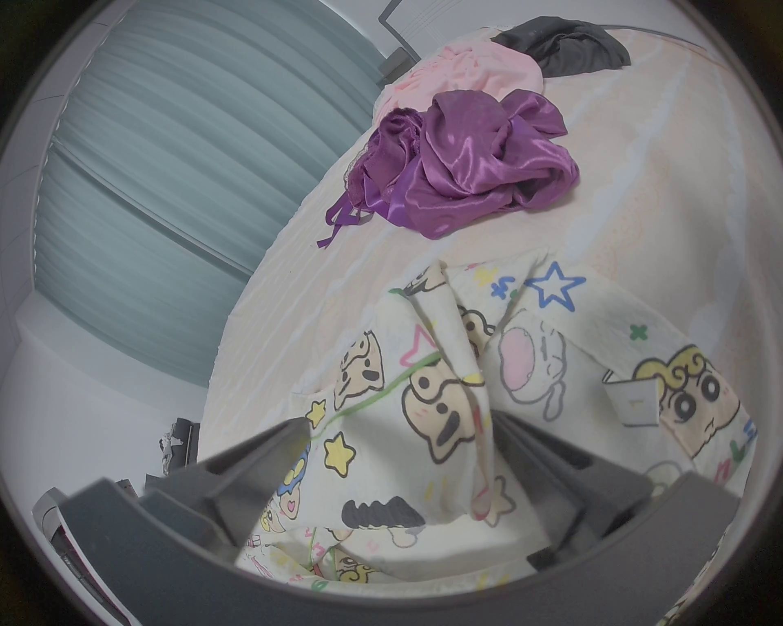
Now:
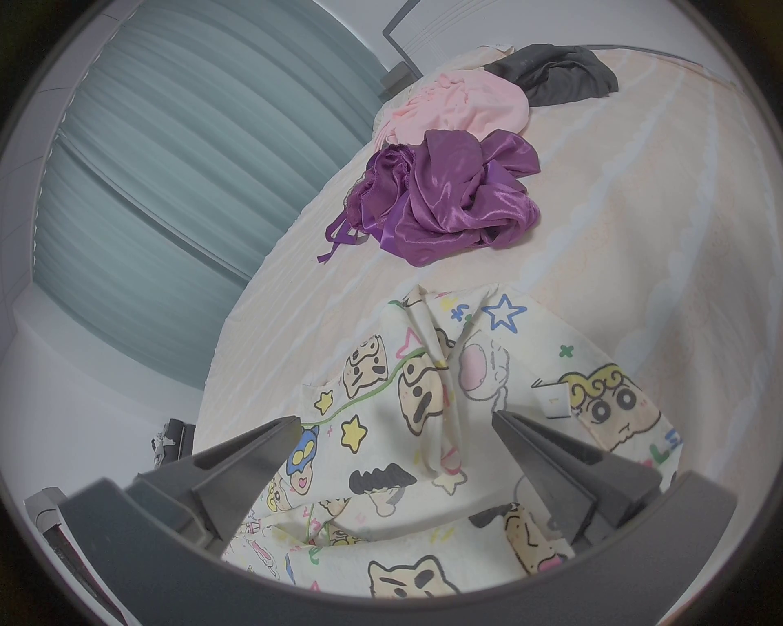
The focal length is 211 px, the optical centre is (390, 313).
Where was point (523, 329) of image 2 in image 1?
[582, 305]
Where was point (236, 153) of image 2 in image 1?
[233, 147]
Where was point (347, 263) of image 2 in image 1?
[349, 245]
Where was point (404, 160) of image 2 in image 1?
[412, 124]
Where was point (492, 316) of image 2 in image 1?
[539, 291]
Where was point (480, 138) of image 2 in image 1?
[498, 98]
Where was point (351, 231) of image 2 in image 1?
[353, 211]
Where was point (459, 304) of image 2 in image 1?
[501, 276]
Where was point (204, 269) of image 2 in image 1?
[206, 266]
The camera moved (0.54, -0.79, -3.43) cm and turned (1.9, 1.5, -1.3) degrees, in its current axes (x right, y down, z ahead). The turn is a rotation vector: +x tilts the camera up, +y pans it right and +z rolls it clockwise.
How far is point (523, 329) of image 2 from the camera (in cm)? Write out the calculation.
Same point in image 1: (582, 305)
Lens distortion: too large to triangulate
Depth ≈ 11.0 cm
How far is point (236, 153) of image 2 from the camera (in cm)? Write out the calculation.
Same point in image 1: (233, 147)
Lens distortion: too large to triangulate
Depth ≈ 90.4 cm
